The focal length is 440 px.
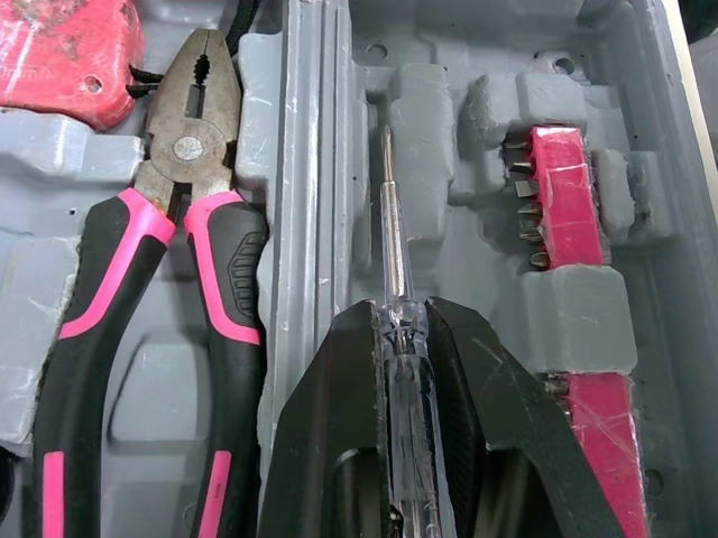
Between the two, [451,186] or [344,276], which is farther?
[451,186]

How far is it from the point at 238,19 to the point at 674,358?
0.17 meters

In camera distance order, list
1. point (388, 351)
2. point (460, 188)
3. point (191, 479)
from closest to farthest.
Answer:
point (388, 351)
point (191, 479)
point (460, 188)

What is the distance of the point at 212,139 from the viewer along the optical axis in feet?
0.42

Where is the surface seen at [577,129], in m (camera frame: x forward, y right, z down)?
(0.138, 0.068, -0.045)

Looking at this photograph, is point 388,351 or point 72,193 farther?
point 72,193

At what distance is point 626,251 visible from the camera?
141 mm

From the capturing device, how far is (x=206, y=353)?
121 mm

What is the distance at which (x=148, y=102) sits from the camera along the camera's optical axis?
141 mm

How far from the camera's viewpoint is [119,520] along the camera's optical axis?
113 mm

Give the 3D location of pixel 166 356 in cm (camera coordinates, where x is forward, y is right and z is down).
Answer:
(11.9, -5.3, 2.3)

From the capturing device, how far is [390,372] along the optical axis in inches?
3.46

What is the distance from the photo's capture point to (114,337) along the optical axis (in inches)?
4.47

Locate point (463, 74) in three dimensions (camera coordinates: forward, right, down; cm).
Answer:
(15.7, 3.7, -7.1)

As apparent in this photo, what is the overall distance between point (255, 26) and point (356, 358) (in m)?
0.13

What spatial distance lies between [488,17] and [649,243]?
0.319ft

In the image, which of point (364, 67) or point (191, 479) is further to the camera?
point (364, 67)

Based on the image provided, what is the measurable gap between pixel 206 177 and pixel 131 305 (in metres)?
0.04

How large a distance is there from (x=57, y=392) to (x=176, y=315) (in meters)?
0.03

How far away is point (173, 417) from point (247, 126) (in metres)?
0.08

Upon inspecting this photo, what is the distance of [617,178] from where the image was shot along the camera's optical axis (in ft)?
0.44

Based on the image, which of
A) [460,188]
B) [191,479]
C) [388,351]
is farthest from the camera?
[460,188]

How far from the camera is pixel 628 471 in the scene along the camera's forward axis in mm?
110
